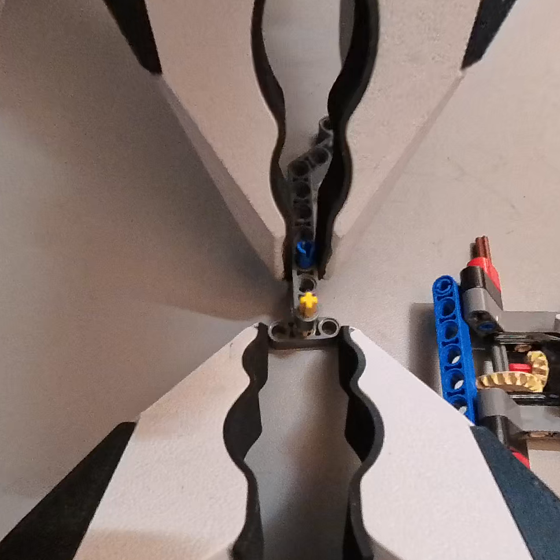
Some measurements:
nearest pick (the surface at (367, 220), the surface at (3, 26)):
surface at (367, 220)
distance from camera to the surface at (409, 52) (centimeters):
10
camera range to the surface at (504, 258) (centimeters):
17
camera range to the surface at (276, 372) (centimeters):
15
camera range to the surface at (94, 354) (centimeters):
15
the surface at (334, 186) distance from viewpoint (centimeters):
12
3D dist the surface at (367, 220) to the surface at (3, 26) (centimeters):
18
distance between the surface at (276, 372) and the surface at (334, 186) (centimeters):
6
